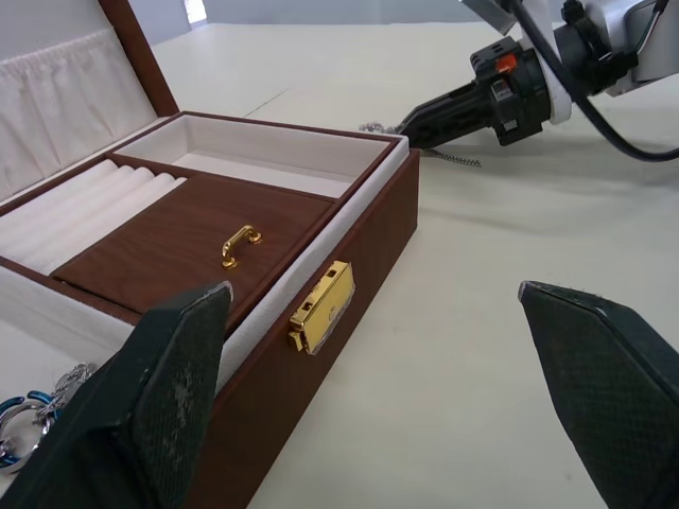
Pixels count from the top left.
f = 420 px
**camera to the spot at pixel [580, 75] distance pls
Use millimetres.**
242

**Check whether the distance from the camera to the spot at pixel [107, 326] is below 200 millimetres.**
yes

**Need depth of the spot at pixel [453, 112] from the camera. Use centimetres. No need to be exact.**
28

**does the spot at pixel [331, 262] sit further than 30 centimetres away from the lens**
no

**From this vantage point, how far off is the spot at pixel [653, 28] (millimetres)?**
220

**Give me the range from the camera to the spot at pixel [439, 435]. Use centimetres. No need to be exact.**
15

